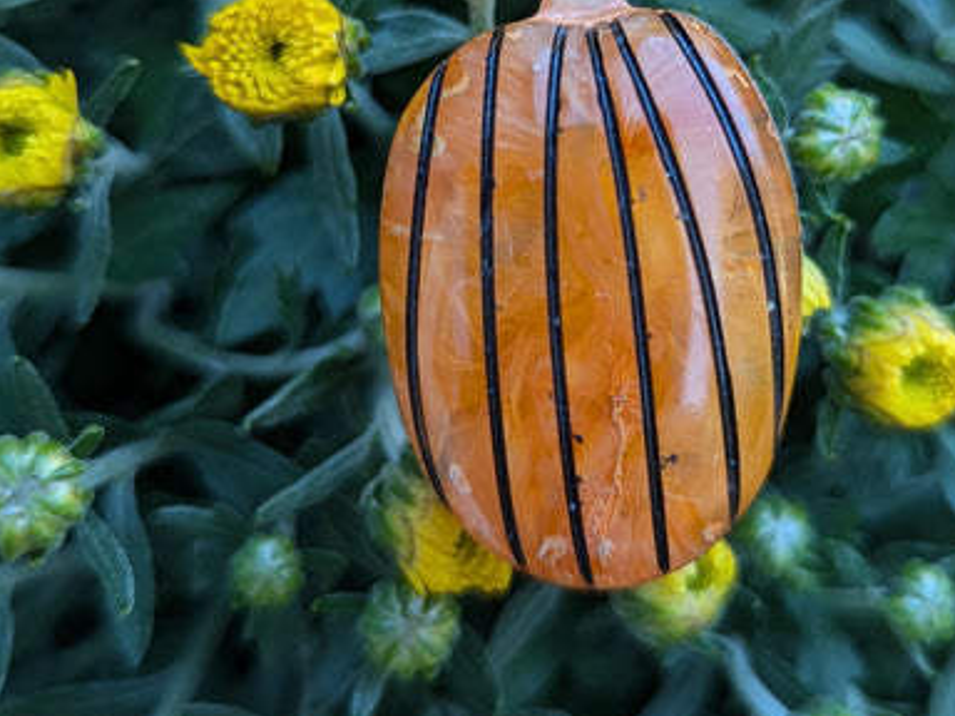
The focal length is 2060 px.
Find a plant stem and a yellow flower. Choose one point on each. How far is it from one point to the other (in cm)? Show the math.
Plant stem: pixel (162, 714), depth ≈ 19.9 cm
Yellow flower: pixel (277, 53), depth ≈ 17.6 cm
Difference in the image plane ≈ 6.3 cm
Depth difference = 19.9 − 17.6 = 2.3 cm
Straight-line distance = √(difference in the image plane² + depth difference²) = √(6.3² + 2.3²) = 6.7 cm
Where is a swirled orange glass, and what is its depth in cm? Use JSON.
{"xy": [590, 279], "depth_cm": 15.3}
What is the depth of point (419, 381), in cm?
15.9
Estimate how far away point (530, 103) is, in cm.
15.4
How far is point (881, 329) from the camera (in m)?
0.19
